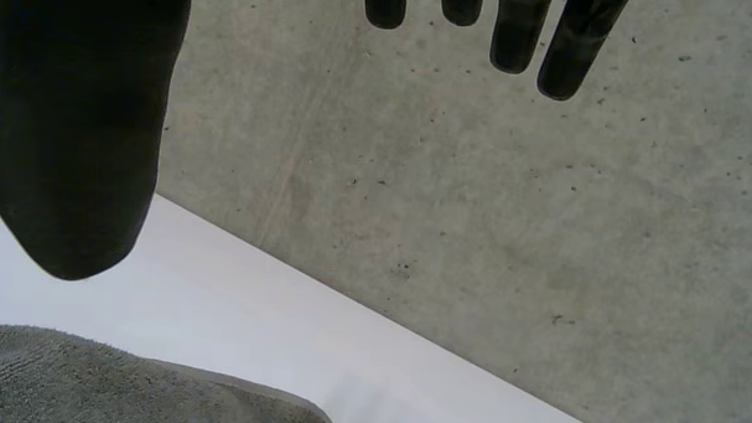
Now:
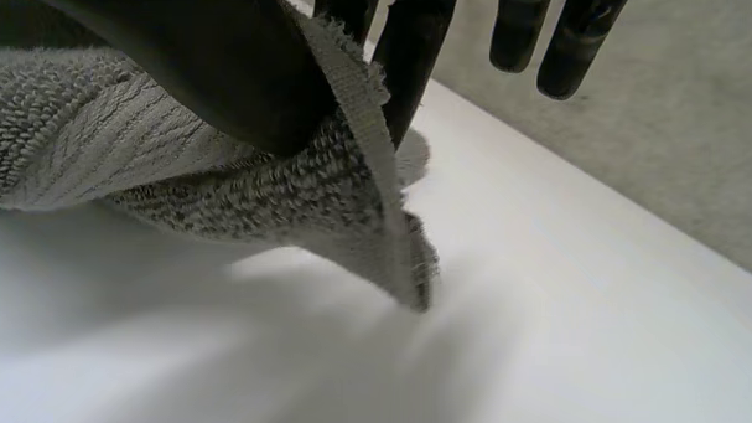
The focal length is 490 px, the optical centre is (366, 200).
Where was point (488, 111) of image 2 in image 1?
[323, 280]
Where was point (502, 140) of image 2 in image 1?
[337, 318]
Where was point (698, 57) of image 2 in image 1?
[491, 231]
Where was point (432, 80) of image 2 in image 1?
[266, 252]
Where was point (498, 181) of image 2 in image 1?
[335, 375]
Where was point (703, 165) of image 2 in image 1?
[511, 321]
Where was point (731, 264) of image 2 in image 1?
[548, 407]
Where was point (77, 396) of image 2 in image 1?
out of view
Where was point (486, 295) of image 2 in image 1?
out of view
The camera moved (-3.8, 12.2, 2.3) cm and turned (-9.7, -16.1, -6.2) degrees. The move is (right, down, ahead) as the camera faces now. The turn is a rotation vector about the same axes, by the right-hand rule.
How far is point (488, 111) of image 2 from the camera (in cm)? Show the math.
Same point in image 1: (323, 280)
Lens distortion: small
With the camera's turn undone = (323, 280) rotated by (9.7, 16.1, 6.2) degrees = (458, 199)
Disparity in y = 199 − 111 = 88 px
Pixels from centre = 199 − 200 = -1 px
Depth = (focal length × move down − pixels from centre × move ahead) ÷ disparity = (490 × 12.2 − (-1) × 2.3) ÷ 88 = (5978 − (-2.3)) ÷ 88 = 5980.3 ÷ 88 = 68.0 cm
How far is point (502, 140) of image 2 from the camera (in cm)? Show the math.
Same point in image 1: (337, 318)
Lens distortion: small
With the camera's turn undone = (337, 318) rotated by (9.7, 16.1, 6.2) degrees = (467, 238)
Disparity in y = 238 − 140 = 98 px
Pixels from centre = 238 − 200 = 38 px
Depth = (focal length × move down − pixels from centre × move ahead) ÷ disparity = (490 × 12.2 − 38 × 2.3) ÷ 98 = (5978 − 87.4) ÷ 98 = 5890.6 ÷ 98 = 60.1 cm
